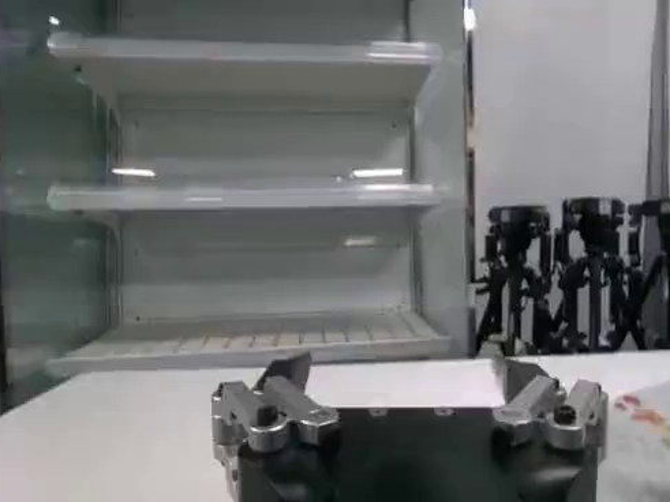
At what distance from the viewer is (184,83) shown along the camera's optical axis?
131.2 centimetres

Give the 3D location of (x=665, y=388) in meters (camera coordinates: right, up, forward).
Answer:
(0.329, -0.137, 0.416)

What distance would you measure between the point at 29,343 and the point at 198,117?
0.790m

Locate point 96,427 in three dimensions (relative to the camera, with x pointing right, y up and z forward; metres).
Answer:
(-0.261, -0.195, 0.516)

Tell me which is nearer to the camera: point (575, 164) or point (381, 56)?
point (381, 56)

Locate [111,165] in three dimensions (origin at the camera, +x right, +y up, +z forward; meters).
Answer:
(-0.671, 0.257, 1.424)

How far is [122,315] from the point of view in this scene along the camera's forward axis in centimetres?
142.3

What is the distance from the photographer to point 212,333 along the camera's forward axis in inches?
49.38

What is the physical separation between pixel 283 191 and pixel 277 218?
0.371 meters

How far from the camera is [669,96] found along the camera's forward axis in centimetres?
175.4

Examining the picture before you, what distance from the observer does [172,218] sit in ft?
4.690

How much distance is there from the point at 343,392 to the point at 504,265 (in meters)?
0.854

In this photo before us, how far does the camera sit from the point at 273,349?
3.462ft

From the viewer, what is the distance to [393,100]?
4.734 feet

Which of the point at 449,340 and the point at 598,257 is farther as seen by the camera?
the point at 598,257

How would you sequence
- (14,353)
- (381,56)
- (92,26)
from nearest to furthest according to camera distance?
(14,353) < (381,56) < (92,26)

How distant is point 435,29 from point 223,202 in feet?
2.424

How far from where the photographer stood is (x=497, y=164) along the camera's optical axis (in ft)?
5.623

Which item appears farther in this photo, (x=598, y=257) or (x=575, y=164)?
(x=575, y=164)

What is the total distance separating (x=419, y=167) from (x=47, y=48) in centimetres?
101.2

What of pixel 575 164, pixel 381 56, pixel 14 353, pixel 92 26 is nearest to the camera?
pixel 14 353

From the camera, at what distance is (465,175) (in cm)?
98.4

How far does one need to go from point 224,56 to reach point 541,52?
1.292 metres
